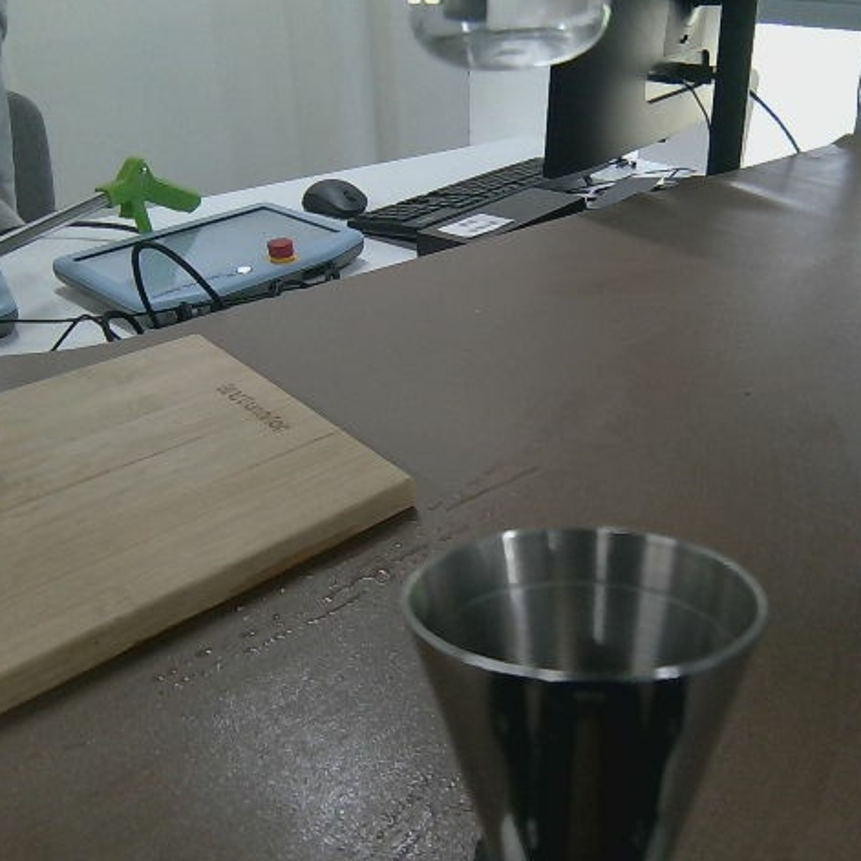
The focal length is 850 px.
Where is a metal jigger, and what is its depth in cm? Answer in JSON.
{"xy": [584, 651], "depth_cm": 13.3}
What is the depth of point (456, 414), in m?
0.509
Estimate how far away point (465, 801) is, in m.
0.282
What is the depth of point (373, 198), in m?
1.306
